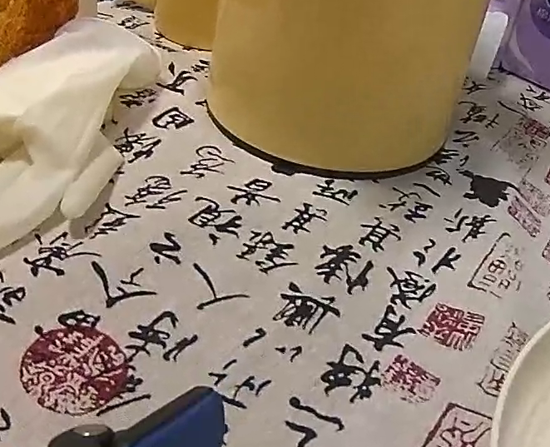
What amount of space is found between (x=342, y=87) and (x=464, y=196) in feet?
0.29

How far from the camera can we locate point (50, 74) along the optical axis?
11.48 inches

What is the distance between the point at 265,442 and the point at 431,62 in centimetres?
19.2

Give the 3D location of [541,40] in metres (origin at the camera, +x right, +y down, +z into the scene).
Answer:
(0.194, -0.140, 0.421)

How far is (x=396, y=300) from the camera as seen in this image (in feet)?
0.84

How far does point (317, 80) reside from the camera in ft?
0.94

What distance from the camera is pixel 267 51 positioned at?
0.949ft

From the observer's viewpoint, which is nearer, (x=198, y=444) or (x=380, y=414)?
(x=198, y=444)

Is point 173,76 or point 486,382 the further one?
point 173,76

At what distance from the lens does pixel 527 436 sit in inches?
7.99

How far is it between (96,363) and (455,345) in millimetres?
139

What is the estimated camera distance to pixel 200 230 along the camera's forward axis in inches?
10.73

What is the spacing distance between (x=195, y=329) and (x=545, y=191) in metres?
0.22

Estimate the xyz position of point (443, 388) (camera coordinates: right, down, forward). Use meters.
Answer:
(0.061, 0.062, 0.220)

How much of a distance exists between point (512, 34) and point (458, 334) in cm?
28.8

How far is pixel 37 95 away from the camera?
0.902 feet

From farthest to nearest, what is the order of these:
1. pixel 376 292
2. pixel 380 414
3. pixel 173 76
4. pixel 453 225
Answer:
pixel 173 76 > pixel 453 225 > pixel 376 292 > pixel 380 414

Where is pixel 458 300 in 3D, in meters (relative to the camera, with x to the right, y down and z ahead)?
(0.078, 0.033, 0.255)

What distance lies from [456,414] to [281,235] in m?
0.11

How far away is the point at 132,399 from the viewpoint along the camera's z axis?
0.20 meters

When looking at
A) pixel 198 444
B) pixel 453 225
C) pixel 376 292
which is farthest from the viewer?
pixel 453 225

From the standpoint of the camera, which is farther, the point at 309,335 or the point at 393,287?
the point at 393,287

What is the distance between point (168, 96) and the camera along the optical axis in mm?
354
